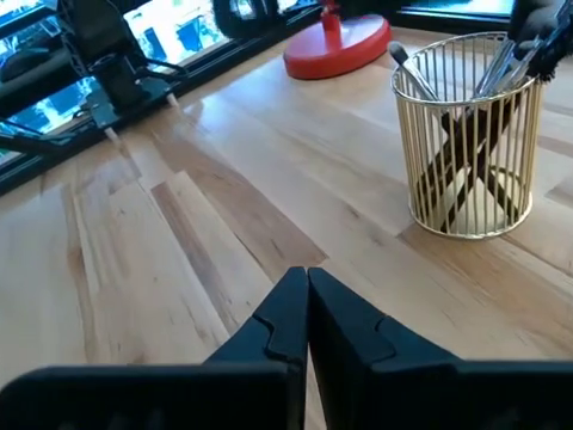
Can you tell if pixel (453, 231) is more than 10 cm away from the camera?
yes
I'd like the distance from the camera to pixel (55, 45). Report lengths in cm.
about 86.4 cm
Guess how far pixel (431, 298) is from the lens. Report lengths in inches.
about 9.1 in
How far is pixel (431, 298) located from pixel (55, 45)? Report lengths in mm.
about 985 mm
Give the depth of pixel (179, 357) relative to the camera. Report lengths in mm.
about 253 mm
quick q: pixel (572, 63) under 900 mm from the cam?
yes
